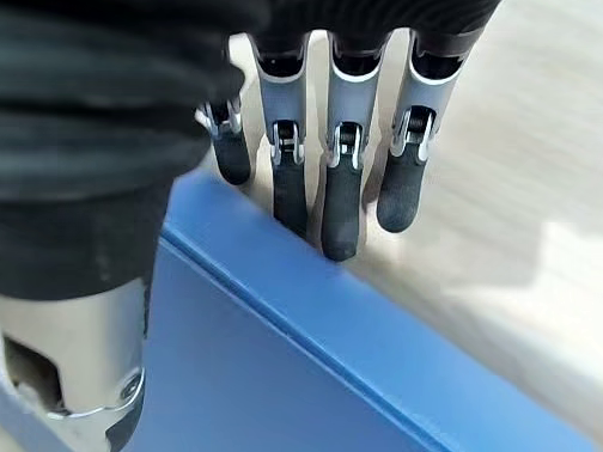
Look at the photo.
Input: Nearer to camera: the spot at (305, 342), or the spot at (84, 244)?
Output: The spot at (84, 244).
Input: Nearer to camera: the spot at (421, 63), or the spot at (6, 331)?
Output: The spot at (6, 331).
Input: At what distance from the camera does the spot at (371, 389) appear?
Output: 4.3 in.
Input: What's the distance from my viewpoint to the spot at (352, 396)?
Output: 4.3 in.
